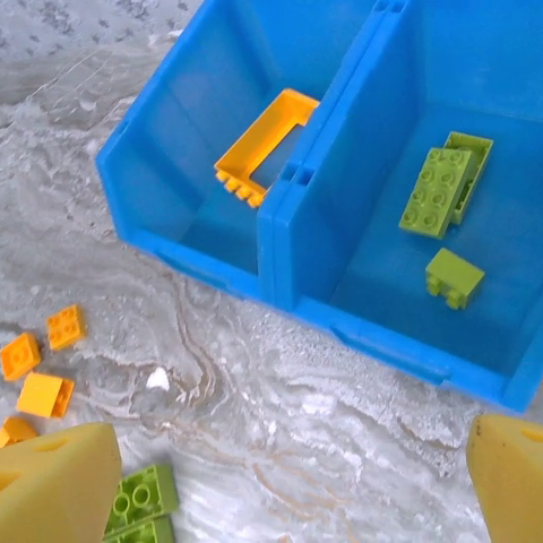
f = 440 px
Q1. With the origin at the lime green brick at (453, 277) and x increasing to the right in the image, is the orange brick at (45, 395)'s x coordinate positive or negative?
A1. negative

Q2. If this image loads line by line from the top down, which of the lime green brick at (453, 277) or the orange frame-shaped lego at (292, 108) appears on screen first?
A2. the orange frame-shaped lego

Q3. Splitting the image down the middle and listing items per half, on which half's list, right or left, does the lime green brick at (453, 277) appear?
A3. right

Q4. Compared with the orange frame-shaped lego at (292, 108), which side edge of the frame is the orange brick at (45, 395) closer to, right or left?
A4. left

